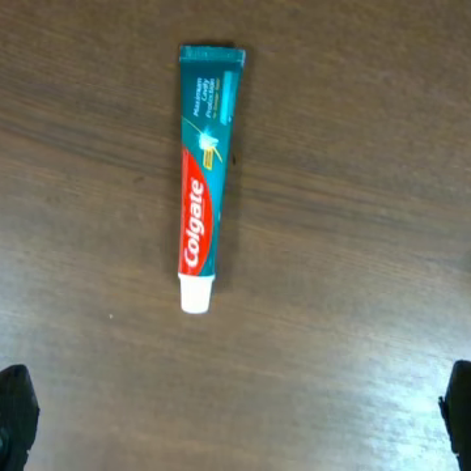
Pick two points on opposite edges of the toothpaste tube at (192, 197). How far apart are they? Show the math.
Real size ≈ 13.1 cm
Opposite edges: (180, 286), (213, 47)
Apparent size = √((213 − 180)² + (286 − 47)²) = 241 px
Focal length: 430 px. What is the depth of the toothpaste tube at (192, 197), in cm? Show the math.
Depth = focal length × real size / apparent size = 430 × 13.1 / 241 = 23.4 cm
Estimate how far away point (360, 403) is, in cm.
28.7
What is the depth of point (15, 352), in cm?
26.8
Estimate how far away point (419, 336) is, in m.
0.28
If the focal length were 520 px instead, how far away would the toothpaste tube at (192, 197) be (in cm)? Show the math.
Depth = focal length × real size / apparent size = 520 × 13.1 / 241 = 28.3 cm
